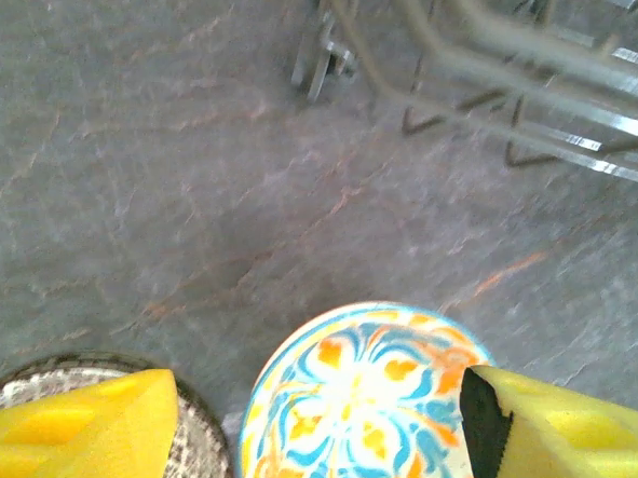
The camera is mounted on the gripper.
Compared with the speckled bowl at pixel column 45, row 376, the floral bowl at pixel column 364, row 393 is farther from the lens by 77 millimetres.
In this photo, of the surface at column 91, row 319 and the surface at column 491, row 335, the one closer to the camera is the surface at column 91, row 319.
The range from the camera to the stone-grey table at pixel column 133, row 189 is 224 millimetres.
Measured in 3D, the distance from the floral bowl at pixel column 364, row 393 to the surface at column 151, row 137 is 179 millimetres.
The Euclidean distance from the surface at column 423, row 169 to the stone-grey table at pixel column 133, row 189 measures 166 millimetres.
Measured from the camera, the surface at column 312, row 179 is 242 millimetres away.
